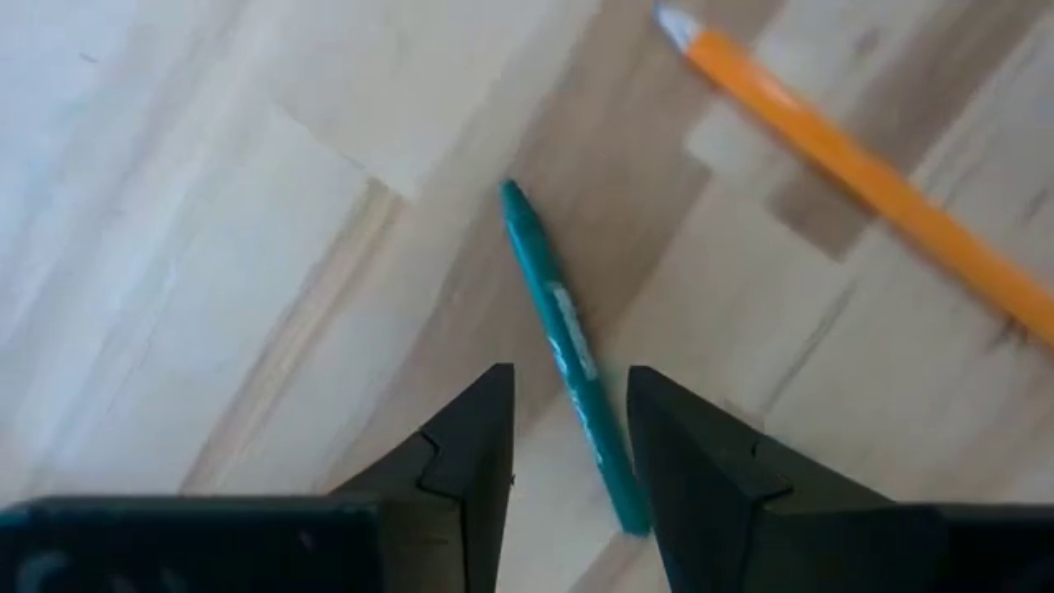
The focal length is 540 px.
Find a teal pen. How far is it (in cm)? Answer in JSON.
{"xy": [567, 350], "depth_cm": 12.5}
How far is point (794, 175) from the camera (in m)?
0.12
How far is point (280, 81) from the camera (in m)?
0.13
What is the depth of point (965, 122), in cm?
11.2
